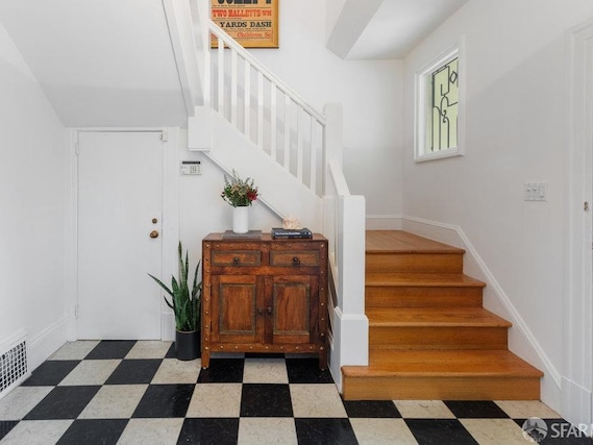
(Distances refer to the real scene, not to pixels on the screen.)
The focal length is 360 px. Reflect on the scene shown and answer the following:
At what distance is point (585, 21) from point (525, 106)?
1.73 ft

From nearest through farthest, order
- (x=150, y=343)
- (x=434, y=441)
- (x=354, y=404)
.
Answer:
(x=434, y=441), (x=354, y=404), (x=150, y=343)

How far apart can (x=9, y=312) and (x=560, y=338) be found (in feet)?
10.8

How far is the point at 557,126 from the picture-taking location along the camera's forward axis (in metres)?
2.03

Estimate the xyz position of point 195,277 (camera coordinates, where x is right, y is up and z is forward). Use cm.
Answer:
(-77, -42, 278)

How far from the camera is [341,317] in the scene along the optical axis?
228cm

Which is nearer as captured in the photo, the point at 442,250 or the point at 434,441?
the point at 434,441

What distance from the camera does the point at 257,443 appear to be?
1.78m

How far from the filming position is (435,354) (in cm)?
237

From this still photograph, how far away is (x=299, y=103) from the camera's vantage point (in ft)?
9.64

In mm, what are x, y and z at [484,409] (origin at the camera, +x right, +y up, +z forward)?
(1072, -1067, 2086)

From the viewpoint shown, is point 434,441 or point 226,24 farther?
point 226,24

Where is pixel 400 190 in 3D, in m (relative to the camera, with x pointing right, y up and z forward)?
(1.20, 0.37, 4.18)

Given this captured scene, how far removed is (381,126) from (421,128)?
0.48m

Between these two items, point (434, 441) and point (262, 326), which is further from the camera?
point (262, 326)

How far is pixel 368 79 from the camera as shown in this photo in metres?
4.09

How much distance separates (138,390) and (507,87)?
10.2 feet

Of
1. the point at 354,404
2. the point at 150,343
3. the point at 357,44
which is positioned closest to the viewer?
the point at 354,404

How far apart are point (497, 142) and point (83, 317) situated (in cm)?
349

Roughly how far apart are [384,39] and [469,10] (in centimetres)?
84

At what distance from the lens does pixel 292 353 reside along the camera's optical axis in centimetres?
278

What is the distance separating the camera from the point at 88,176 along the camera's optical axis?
298cm

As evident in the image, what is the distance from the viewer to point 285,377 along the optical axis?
245 cm
